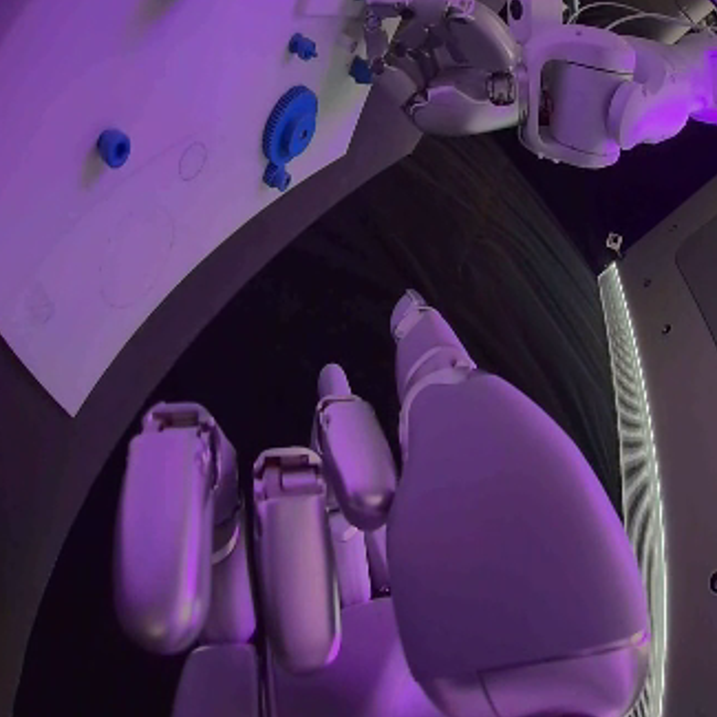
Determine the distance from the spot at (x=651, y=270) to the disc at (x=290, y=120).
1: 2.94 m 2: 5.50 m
1
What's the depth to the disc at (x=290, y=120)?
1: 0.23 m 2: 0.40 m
1
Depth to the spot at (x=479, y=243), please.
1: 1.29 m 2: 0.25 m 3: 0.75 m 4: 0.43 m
1
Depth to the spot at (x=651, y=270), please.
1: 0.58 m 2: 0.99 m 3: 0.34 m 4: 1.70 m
4
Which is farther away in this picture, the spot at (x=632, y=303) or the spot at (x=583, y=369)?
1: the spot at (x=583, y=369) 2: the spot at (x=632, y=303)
2
